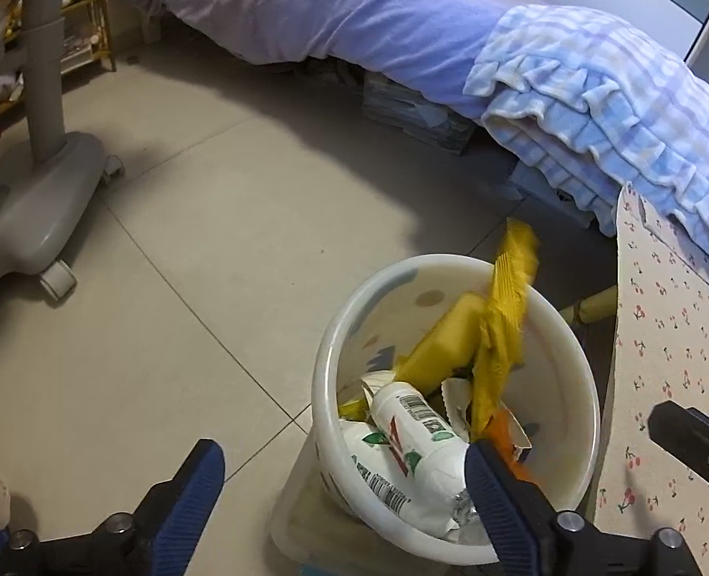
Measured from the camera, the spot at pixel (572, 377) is 23.4 cm away.
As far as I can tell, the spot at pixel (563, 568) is 5.1 cm from the camera.
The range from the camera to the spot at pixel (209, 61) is 105.7 cm.
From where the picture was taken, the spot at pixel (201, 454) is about 9.2 cm away.
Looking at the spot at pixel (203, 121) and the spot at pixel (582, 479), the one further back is the spot at pixel (203, 121).
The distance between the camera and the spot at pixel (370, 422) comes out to 26.2 cm.
